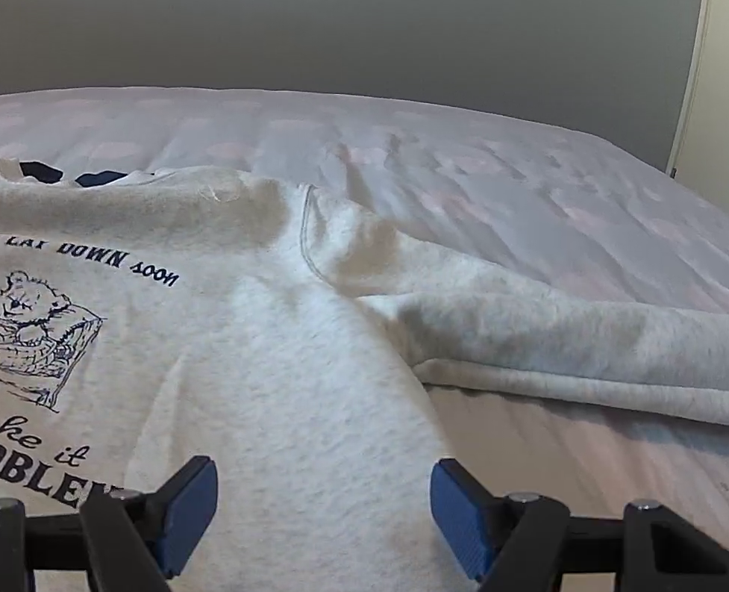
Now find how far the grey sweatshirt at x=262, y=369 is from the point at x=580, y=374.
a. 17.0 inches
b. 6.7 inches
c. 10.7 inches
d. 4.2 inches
b.

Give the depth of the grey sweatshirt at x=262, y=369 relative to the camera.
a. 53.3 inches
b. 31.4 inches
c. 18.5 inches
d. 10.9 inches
d.

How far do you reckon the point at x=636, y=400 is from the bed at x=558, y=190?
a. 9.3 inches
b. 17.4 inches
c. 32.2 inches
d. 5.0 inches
b.

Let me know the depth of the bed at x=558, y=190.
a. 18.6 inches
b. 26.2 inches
b.

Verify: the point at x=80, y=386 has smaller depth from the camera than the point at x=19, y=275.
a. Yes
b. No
a.

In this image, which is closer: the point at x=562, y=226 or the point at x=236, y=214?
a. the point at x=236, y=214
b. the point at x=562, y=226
a.

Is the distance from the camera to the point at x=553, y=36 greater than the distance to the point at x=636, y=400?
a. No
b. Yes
b.

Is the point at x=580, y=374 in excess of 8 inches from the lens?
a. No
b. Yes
b.

